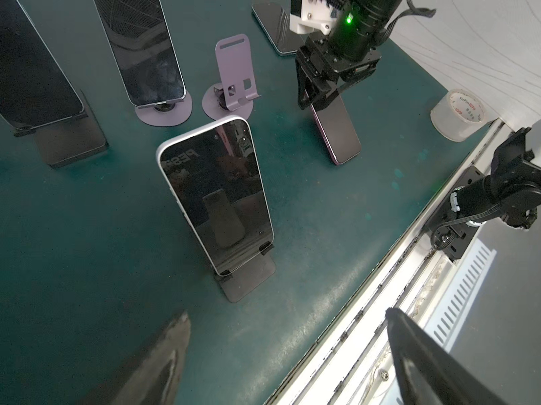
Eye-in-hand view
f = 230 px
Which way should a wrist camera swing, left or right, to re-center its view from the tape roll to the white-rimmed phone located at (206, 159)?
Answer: left
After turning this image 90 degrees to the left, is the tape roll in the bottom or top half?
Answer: top
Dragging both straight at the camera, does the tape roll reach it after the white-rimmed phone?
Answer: yes
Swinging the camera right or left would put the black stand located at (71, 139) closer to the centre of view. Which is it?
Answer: left
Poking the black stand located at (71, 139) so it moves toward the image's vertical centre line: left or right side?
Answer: left
